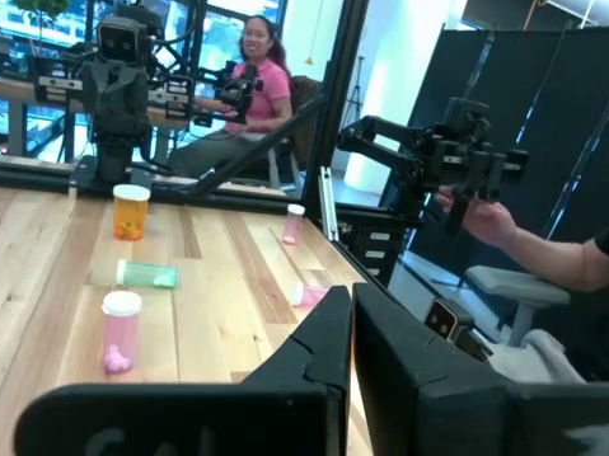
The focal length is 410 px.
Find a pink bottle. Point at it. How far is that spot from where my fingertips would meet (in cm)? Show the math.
Where the fingertips would meet: pixel (348, 303), depth ≈ 11.0 cm
Pink bottle: pixel (121, 301), depth ≈ 31.6 cm
Ahead = object depth − fingertip depth = 31.6 − 11.0 = 20.6 cm
Right of the fingertips ≈ -15.6 cm
Down from the fingertips ≈ 3.5 cm
Distance = √(ahead² + right² + down²) = √(20.6² + (-15.6)² + 3.5²) = 26.1 cm
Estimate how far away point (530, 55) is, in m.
2.555
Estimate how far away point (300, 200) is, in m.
0.832
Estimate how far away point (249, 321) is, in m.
0.440
